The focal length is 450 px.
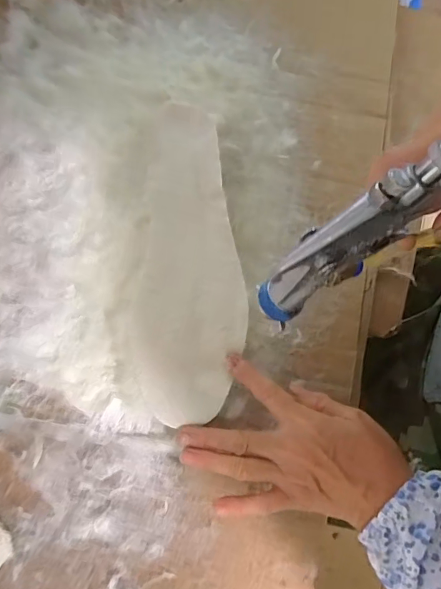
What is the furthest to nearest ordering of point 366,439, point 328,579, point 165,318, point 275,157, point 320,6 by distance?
point 328,579 > point 320,6 > point 275,157 > point 165,318 > point 366,439

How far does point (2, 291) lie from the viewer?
0.381 meters

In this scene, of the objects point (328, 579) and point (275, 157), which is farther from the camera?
point (328, 579)

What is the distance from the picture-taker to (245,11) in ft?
1.483

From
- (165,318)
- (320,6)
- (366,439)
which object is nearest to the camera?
(366,439)

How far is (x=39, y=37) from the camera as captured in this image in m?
0.430

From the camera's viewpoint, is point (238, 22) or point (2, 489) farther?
point (238, 22)

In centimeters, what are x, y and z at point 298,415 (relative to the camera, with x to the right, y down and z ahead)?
(5.7, 8.9, 33.4)

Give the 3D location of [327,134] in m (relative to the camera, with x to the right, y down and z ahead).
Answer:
(0.101, -0.151, 0.429)

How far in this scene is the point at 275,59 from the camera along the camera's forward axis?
442mm

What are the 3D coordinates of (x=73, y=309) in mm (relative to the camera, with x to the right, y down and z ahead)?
(-125, 13, 387)

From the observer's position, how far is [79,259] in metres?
0.394

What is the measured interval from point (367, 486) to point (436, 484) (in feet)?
0.143

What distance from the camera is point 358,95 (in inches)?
17.44

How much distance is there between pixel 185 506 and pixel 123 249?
22.6 cm

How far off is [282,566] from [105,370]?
0.223m

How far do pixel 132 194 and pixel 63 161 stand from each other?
0.234 feet

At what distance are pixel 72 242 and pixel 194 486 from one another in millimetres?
236

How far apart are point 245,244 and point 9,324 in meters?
0.211

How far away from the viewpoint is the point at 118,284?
38.6 cm

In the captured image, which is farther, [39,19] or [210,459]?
[39,19]

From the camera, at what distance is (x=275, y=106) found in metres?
0.432

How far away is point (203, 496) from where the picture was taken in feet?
1.281
